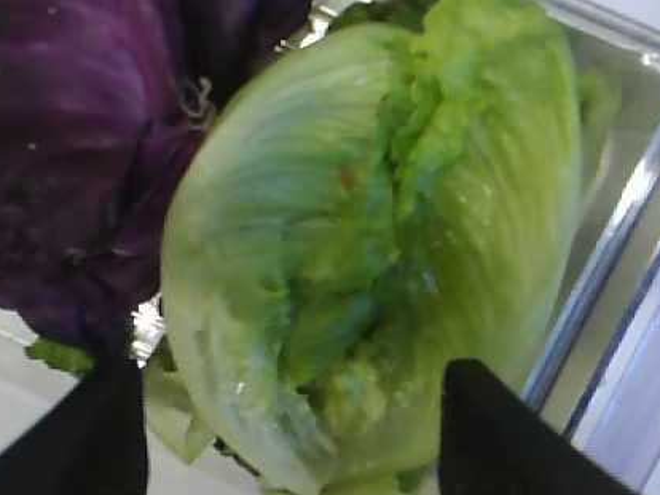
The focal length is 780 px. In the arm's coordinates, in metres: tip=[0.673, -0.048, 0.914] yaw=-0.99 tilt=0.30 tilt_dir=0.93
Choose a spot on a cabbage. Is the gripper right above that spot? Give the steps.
Cabbage: pixel (23, 48)
Going straight down, the gripper lands at: (316, 331)
Offset right in the image ≈ -0.059 m
Offset up in the image ≈ 0.060 m
Image right, in the arm's axes = (cos(yaw), sin(yaw)) = (cos(-0.99), sin(-0.99)) = (0.549, -0.836)
Image up, in the arm's axes = (-sin(yaw), cos(yaw)) = (0.836, 0.549)
Move = offset right × image right + offset up × image up = -0.059 × (0.549, -0.836) + 0.060 × (0.836, 0.549) = (0.018, 0.082) m
Target = tip + move = (0.673, -0.048) + (0.018, 0.082) = (0.691, 0.034) m
Distance to move = √(0.018² + 0.082²) = 0.084 m
Lined up (within 0.02 m)? 0.084 ≥ 0.02, so no
